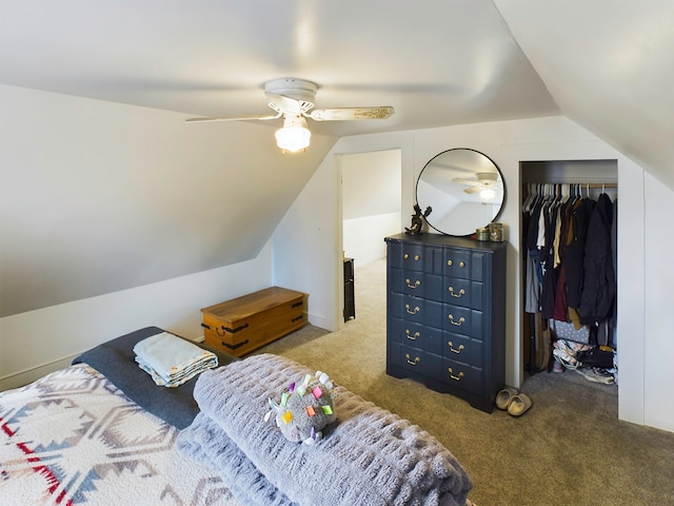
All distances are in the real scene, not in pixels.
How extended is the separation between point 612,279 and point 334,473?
256cm

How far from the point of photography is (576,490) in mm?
2045

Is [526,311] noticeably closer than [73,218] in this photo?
No

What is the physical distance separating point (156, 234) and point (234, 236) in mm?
892

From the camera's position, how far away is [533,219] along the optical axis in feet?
9.77

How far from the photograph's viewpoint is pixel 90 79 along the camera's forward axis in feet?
5.47

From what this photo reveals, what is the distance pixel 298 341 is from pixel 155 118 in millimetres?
2490

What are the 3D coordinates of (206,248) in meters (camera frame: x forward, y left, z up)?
(3.74, 1.23, 0.04)

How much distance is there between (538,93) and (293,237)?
2.88 m

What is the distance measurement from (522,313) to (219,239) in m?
2.73

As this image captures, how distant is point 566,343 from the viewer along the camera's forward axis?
3.27 metres

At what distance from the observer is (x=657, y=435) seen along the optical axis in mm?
2453

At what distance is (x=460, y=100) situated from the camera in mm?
2184

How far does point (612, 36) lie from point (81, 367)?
8.34 feet

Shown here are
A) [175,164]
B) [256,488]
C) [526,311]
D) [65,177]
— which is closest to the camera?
[256,488]

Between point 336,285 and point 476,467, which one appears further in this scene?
point 336,285

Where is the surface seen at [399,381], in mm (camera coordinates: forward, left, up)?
(3195, -506, -1034)

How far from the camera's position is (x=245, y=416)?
1.29m

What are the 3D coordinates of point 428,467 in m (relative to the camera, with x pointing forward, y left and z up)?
(1.04, -0.24, -0.57)

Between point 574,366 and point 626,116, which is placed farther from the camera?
point 574,366

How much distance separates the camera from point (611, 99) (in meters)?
1.25

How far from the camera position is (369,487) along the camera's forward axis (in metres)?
0.99

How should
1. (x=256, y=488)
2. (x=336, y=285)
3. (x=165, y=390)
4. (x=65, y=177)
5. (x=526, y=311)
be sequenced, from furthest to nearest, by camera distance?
1. (x=336, y=285)
2. (x=526, y=311)
3. (x=65, y=177)
4. (x=165, y=390)
5. (x=256, y=488)
